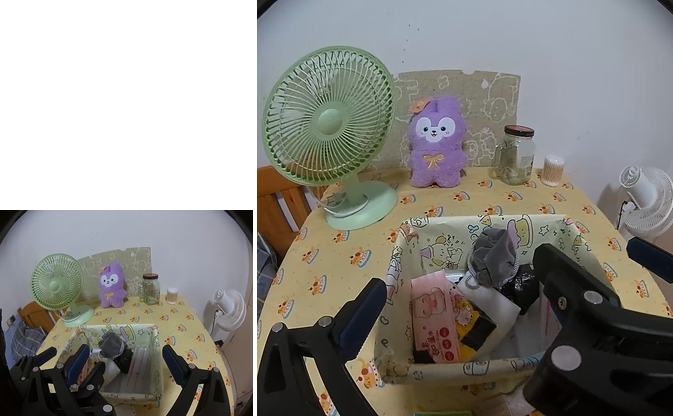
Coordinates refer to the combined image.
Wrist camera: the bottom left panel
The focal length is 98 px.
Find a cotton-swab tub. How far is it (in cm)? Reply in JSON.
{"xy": [172, 295], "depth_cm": 41.7}
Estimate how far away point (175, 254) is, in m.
0.391
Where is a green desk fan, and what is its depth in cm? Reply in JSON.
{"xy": [58, 287], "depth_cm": 26.1}
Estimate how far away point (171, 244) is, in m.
0.364
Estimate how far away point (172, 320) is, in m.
0.348
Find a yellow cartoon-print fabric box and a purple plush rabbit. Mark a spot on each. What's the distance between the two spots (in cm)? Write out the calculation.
Yellow cartoon-print fabric box: pixel (155, 336), depth ≈ 17.6 cm
Purple plush rabbit: pixel (111, 286), depth ≈ 43.5 cm
Offset across the image ≈ 22.2 cm
Depth offset = 43.5 - 17.6 = 25.9 cm
Total distance = sqrt(offset across the image^2 + depth offset^2) = sqrt(22.2^2 + 25.9^2) = 34.1 cm
